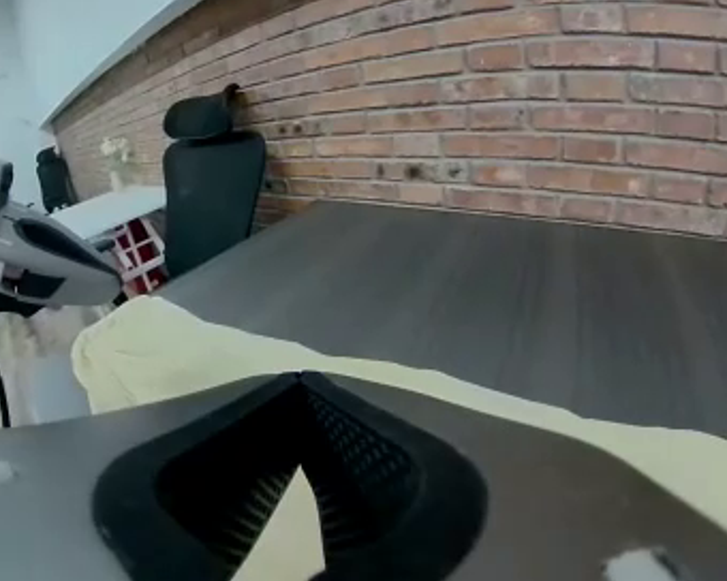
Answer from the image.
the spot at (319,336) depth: 0.435m
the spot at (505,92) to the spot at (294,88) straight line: 0.539m
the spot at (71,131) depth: 1.864m
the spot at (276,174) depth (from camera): 0.942m
